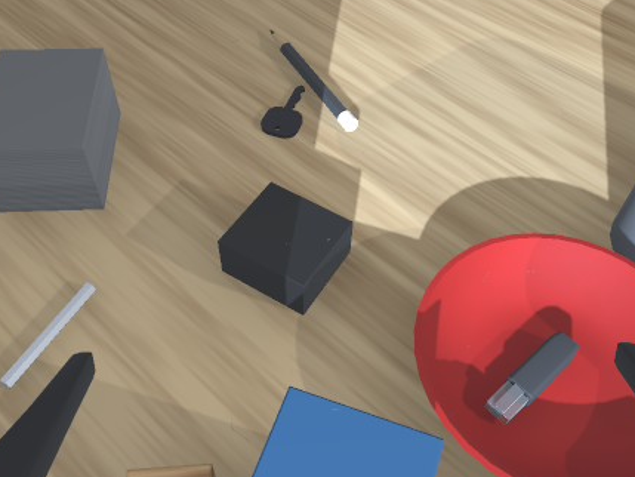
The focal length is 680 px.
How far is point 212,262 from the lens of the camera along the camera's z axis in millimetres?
358

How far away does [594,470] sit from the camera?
28.7 centimetres

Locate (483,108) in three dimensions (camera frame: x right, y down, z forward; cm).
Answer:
(10.6, -8.3, 43.6)

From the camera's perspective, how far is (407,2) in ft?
1.66

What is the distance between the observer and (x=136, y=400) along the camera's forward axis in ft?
1.02

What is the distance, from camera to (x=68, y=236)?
1.202 ft

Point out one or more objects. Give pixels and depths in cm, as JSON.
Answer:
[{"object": "plug", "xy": [532, 377], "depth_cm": 30.5}, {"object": "bowl", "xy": [588, 400], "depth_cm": 31.2}, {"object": "key", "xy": [283, 117], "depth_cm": 42.3}]

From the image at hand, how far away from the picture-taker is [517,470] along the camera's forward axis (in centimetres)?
27.9

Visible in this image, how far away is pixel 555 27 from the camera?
491mm

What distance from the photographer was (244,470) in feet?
0.96
